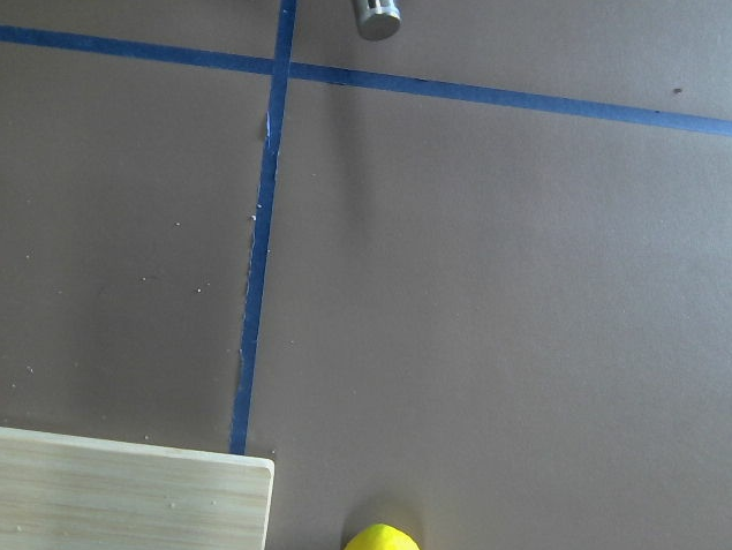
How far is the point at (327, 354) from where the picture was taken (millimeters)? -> 337 mm.
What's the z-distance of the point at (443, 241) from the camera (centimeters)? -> 34.2 cm.
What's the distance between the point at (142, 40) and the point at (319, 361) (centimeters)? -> 22.9 cm.
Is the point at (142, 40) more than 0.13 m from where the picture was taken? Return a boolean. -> True
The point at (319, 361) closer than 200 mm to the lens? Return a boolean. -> False
